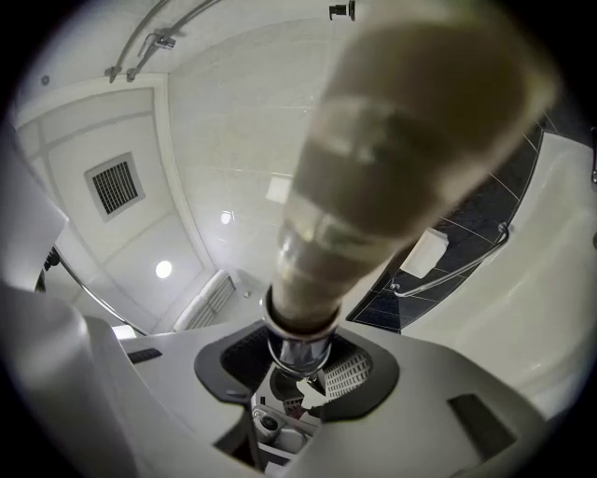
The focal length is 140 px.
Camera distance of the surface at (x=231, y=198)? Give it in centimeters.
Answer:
63 centimeters.
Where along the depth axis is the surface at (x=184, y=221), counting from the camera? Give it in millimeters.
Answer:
820 millimeters.
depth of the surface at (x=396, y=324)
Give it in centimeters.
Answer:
87 centimeters.
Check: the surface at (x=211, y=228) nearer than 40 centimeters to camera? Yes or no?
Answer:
No.
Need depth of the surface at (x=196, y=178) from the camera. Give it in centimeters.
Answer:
62 centimeters.
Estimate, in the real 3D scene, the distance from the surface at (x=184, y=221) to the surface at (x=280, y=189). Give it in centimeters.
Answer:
79 centimeters.
